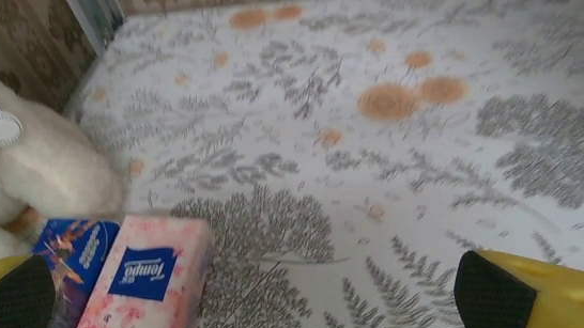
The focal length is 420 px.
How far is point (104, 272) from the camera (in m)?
0.228
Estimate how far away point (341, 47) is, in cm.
36.5
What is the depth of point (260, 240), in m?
0.252
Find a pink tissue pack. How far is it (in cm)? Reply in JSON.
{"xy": [138, 322], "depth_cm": 20.4}
